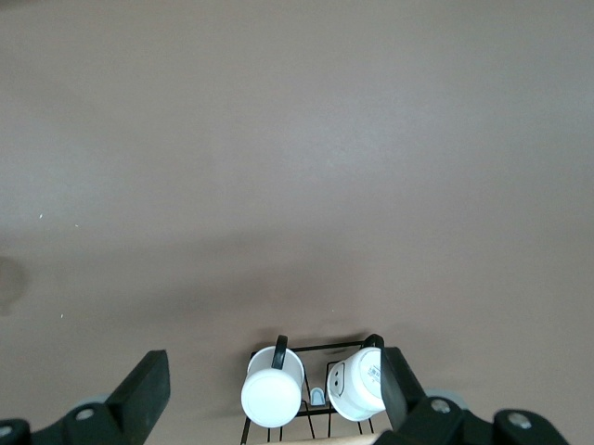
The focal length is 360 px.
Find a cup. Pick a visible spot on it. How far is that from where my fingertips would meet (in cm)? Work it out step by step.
Where the fingertips would meet: at (275, 354), depth ~ 16.4 cm
Cup: at (271, 393), depth ~ 50.5 cm
Ahead = object depth - fingertip depth = 50.5 - 16.4 = 34.1 cm
Right of the fingertips ~ -2.9 cm
Down from the fingertips ~ 18.0 cm
Distance = sqrt(ahead**2 + right**2 + down**2) = sqrt(34.1**2 + (-2.9)**2 + 18.0**2) = 38.7 cm
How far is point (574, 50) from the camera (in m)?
0.592
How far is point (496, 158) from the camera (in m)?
0.615
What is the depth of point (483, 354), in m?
0.659
